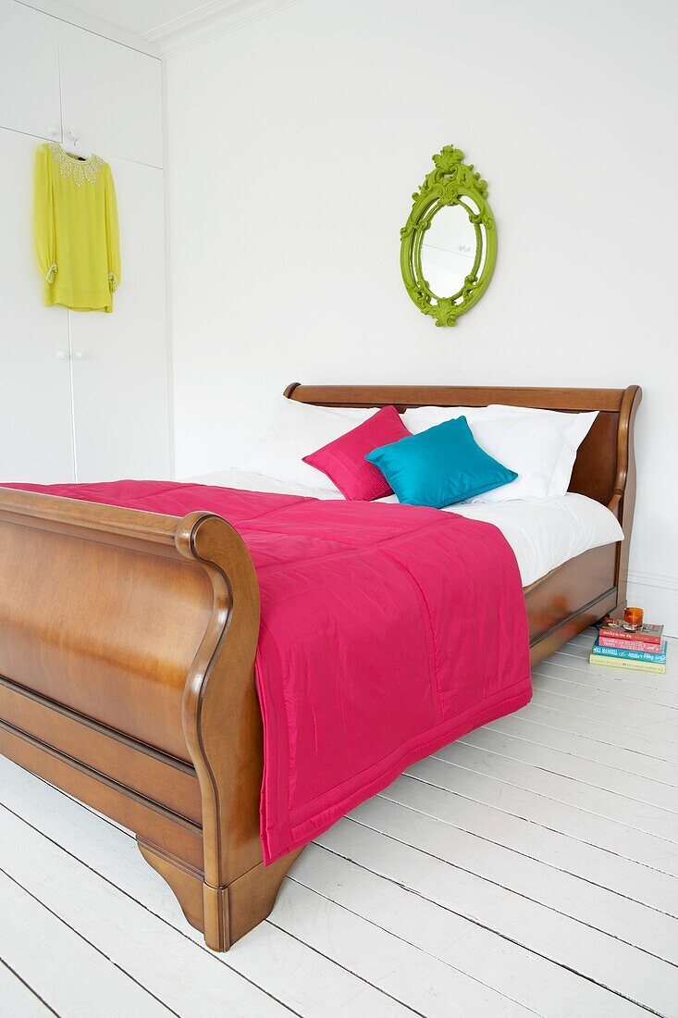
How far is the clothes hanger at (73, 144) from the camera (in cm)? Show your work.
Edges: (51, 130), (88, 159)
Actual size: about 23.9 cm
Apparent size = sqrt((88 - 51)^2 + (159 - 130)^2) = 47 px
Focal length: about 820 px
Distance from the camera = focal length * actual size / apparent size = 820 * 23.9 / 47 = 417.0 cm
